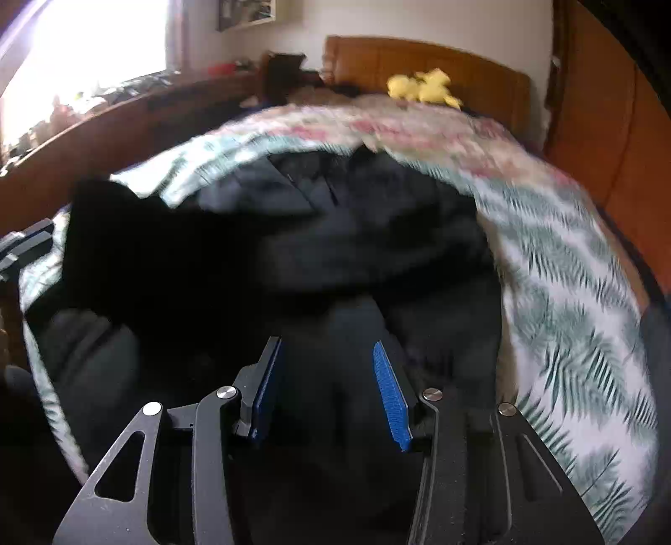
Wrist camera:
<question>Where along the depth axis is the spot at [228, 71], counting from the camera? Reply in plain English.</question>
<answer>Depth: 137.7 centimetres.</answer>
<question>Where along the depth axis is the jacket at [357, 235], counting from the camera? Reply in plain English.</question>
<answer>Depth: 26.7 centimetres.</answer>
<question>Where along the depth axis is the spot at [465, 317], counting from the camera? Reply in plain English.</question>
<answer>Depth: 22.1 centimetres.</answer>
